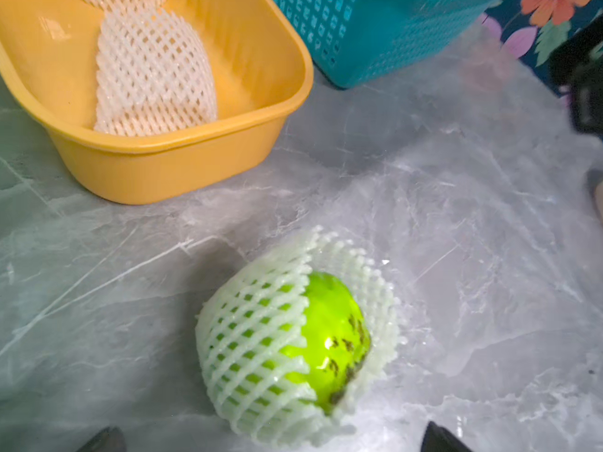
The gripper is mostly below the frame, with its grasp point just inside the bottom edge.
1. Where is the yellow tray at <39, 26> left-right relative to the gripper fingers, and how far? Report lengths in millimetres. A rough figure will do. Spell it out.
Left: one hundred seventy-two millimetres
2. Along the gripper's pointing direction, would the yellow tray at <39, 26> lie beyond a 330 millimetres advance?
No
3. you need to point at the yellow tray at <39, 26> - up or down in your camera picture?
Up
